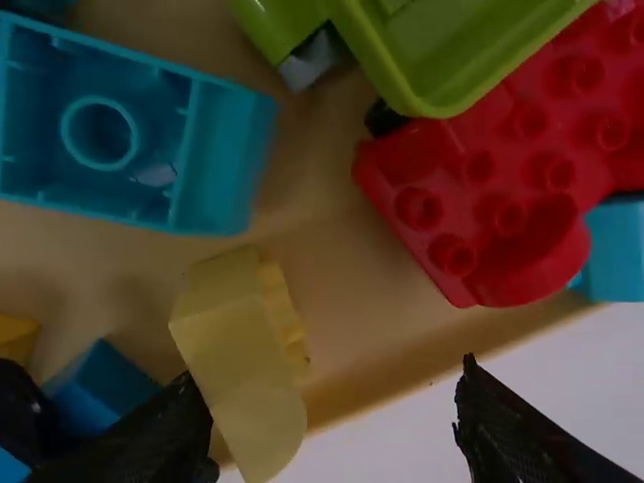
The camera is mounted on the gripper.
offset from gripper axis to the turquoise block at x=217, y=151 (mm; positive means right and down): -24, -55
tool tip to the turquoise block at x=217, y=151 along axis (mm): 11
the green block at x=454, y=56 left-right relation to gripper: right
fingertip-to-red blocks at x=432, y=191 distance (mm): 52
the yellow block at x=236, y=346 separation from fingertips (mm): 27
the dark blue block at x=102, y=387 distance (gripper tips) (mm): 57
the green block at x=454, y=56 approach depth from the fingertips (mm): 8
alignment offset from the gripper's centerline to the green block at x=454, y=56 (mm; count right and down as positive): 22, -72
